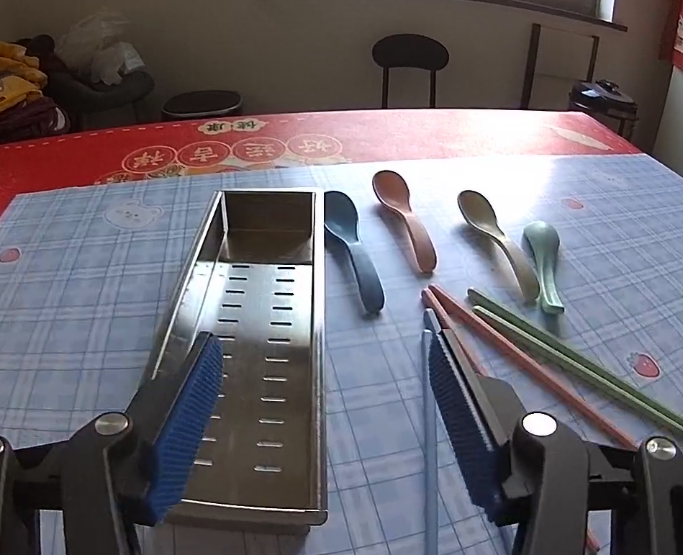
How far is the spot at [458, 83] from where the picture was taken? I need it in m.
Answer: It's roughly 1.438 meters from the lens.
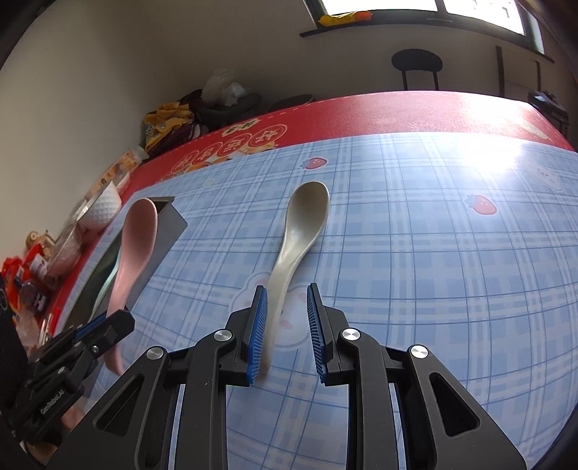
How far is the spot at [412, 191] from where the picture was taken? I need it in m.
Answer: It's roughly 0.166 meters from the lens.
